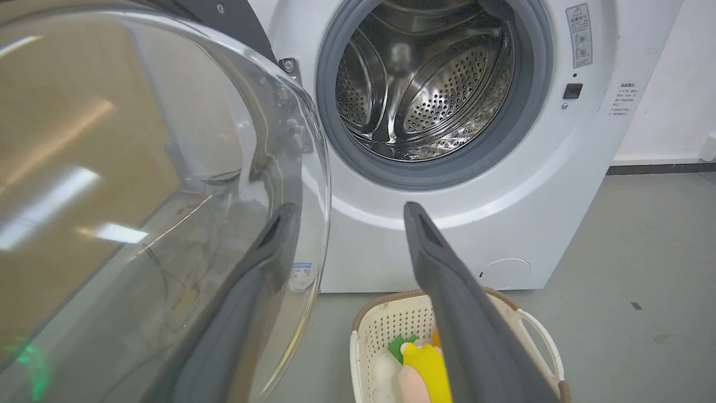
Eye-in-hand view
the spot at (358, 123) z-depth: 80.9 cm
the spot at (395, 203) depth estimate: 51.4 cm
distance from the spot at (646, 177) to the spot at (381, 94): 109.2 cm
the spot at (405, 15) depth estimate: 63.0 cm
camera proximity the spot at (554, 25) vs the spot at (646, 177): the spot at (554, 25)
